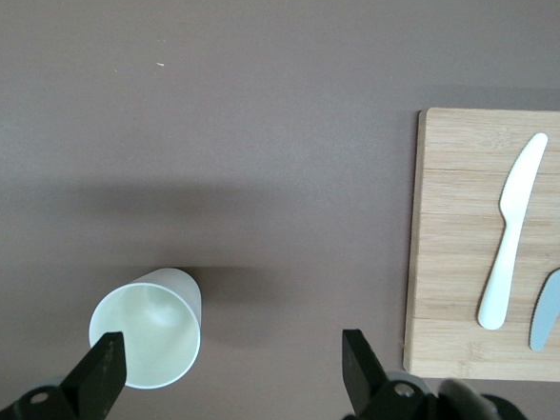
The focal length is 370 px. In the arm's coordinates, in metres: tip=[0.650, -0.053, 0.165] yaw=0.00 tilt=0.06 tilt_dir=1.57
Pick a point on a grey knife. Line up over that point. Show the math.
Grey knife: pixel (547, 313)
Spot straight below the gripper: (243, 257)
Error right in the picture ≈ 0.266 m
Error up in the picture ≈ -0.051 m
Picture right, in the arm's axes = (cos(yaw), sin(yaw)) = (cos(0.00), sin(0.00)) = (1.000, 0.000)
Picture up, in the arm's axes = (-sin(yaw), cos(yaw)) = (0.000, 1.000)
Move = error right * picture right + error up * picture up = 0.266 * (1.000, 0.000) + (-0.051) * (0.000, 1.000) = (0.266, -0.051) m
Target = tip + move = (0.650, -0.053) + (0.266, -0.051) = (0.916, -0.104) m
Length of the move = sqrt(0.266^2 + (-0.051)^2) = 0.271 m
Already lined up (within 0.02 m)? 0.271 >= 0.02, so no
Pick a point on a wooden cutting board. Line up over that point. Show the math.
Wooden cutting board: pixel (465, 249)
Spot straight below the gripper: (243, 257)
Error right in the picture ≈ 0.193 m
Error up in the picture ≈ 0.008 m
Picture right, in the arm's axes = (cos(yaw), sin(yaw)) = (cos(0.00), sin(0.00)) = (1.000, 0.000)
Picture up, in the arm's axes = (-sin(yaw), cos(yaw)) = (0.000, 1.000)
Move = error right * picture right + error up * picture up = 0.193 * (1.000, 0.000) + 0.008 * (0.000, 1.000) = (0.193, 0.008) m
Target = tip + move = (0.650, -0.053) + (0.193, 0.008) = (0.843, -0.045) m
Length of the move = sqrt(0.193^2 + 0.008^2) = 0.193 m
Already lined up (within 0.02 m)? 0.193 >= 0.02, so no
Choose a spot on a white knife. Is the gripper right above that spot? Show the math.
White knife: pixel (511, 228)
Spot straight below the gripper: (243, 257)
Error right in the picture ≈ 0.232 m
Error up in the picture ≈ 0.026 m
Picture right, in the arm's axes = (cos(yaw), sin(yaw)) = (cos(0.00), sin(0.00)) = (1.000, 0.000)
Picture up, in the arm's axes = (-sin(yaw), cos(yaw)) = (0.000, 1.000)
Move = error right * picture right + error up * picture up = 0.232 * (1.000, 0.000) + 0.026 * (0.000, 1.000) = (0.232, 0.026) m
Target = tip + move = (0.650, -0.053) + (0.232, 0.026) = (0.882, -0.027) m
Length of the move = sqrt(0.232^2 + 0.026^2) = 0.233 m
Lined up (within 0.02 m)? 0.233 >= 0.02, so no
